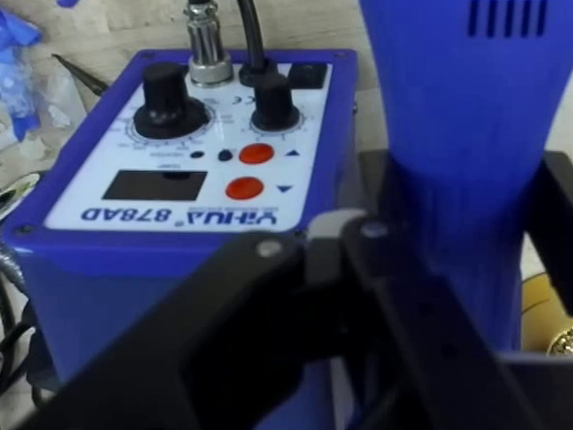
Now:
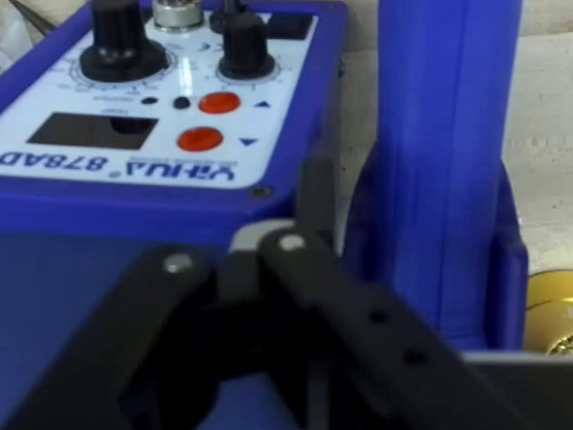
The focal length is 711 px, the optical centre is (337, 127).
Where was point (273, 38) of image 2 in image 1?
[296, 89]
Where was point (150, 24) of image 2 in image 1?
[188, 81]
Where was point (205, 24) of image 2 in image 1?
[235, 78]
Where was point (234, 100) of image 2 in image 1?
[268, 150]
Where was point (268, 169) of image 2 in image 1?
[304, 212]
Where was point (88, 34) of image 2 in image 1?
[137, 94]
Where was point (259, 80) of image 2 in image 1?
[287, 130]
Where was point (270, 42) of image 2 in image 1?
[294, 93]
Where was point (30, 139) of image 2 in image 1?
[104, 195]
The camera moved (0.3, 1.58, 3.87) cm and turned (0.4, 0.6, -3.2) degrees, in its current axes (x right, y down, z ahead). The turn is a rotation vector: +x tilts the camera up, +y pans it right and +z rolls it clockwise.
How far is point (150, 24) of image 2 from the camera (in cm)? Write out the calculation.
Same point in image 1: (188, 81)
Lens distortion: small
With the camera's turn undone = (188, 81) rotated by (-0.4, -0.6, 3.2) degrees = (183, 77)
Shift in y = 77 - 24 = 53 px
Pixels from centre = 77 - 127 = -50 px
Depth = (focal length * move down - pixels from centre * move ahead) / shift = (711 * 1.58 - (-50) * 3.87) / 53 = (1123.38 - (-193.5)) / 53 = 1316.88 / 53 = 24.8 cm
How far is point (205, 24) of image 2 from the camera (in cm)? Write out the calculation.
Same point in image 1: (235, 78)
Lens distortion: small
With the camera's turn undone = (235, 78) rotated by (-0.4, -0.6, 3.2) degrees = (230, 77)
Shift in y = 77 - 24 = 53 px
Pixels from centre = 77 - 127 = -50 px
Depth = (focal length * move down - pixels from centre * move ahead) / shift = (711 * 1.58 - (-50) * 3.87) / 53 = (1123.38 - (-193.5)) / 53 = 1316.88 / 53 = 24.8 cm
